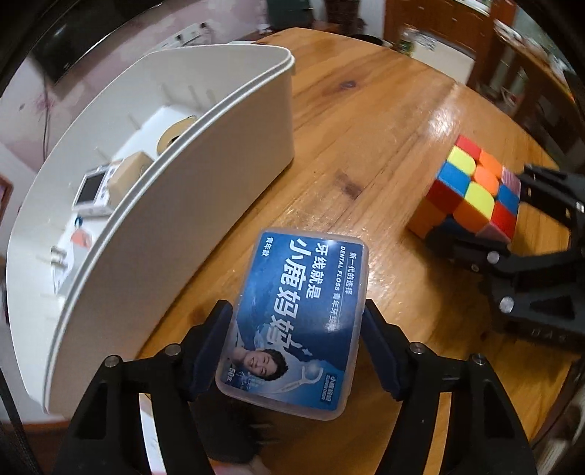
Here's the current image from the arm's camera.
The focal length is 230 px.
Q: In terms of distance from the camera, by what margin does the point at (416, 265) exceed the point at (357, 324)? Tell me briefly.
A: Looks like 0.043m.
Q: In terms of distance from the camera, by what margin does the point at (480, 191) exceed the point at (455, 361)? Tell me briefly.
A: Looks like 0.030m.
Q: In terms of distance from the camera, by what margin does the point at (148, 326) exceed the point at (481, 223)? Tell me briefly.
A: Looks like 0.049m.
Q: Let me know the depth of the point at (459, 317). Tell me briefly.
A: The point at (459, 317) sits about 0.122m away.
